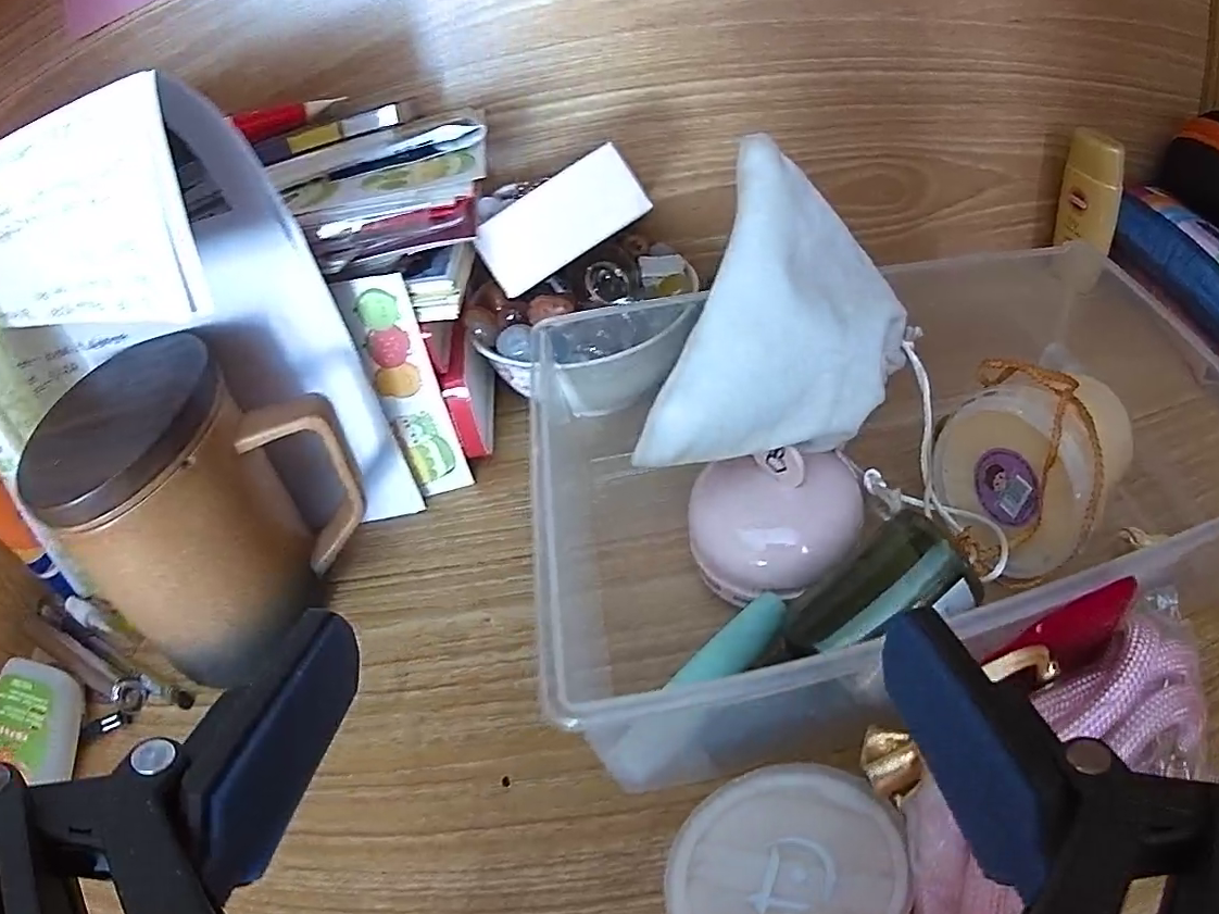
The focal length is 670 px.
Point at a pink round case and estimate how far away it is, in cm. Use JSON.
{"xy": [776, 527], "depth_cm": 20.9}
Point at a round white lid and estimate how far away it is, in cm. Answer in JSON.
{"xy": [787, 880], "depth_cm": 13.5}
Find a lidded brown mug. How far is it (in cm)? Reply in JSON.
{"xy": [178, 511], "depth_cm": 17.4}
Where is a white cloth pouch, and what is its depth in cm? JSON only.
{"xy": [776, 315], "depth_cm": 18.2}
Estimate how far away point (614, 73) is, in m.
0.293
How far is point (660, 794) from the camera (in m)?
0.185
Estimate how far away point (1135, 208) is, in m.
0.305
